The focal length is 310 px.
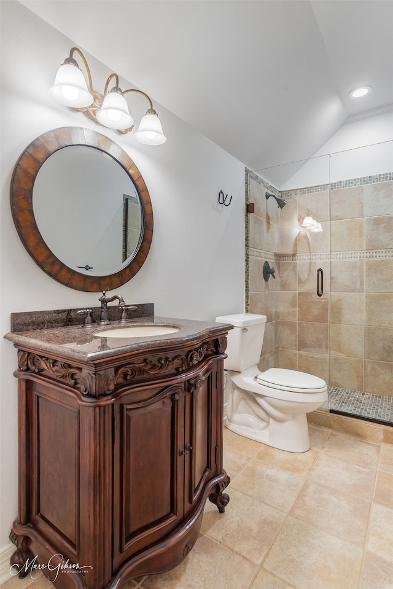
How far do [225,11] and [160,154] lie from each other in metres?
0.74

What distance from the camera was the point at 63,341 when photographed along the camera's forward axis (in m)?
1.01

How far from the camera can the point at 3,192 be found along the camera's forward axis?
1177 millimetres

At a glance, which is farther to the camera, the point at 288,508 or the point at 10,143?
the point at 288,508

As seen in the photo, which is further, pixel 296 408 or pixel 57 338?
pixel 296 408

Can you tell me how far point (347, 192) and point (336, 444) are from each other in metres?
2.17

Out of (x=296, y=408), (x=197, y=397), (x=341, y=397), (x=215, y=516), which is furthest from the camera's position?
(x=341, y=397)

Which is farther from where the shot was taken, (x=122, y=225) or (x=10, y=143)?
(x=122, y=225)

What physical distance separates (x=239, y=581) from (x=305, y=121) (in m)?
3.02

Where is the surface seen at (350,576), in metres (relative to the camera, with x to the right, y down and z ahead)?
(0.59, 1.08, 1.19)

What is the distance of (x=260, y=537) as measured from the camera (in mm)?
1382

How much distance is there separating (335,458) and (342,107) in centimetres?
285

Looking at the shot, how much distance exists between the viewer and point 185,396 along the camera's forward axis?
119 cm

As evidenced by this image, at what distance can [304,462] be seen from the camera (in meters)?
1.98

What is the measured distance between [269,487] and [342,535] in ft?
1.38

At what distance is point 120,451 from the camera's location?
98 cm

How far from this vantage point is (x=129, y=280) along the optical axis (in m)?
1.67

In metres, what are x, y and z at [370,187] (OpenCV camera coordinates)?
(1.57, -0.97, 2.80)

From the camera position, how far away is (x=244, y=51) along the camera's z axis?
179 centimetres

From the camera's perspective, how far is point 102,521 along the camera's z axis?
36.5 inches

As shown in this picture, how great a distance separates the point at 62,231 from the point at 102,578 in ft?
4.11

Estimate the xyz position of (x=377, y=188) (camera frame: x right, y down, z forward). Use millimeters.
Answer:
(1617, -947, 2771)

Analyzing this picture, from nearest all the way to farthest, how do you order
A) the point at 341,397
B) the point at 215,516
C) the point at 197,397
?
the point at 197,397
the point at 215,516
the point at 341,397
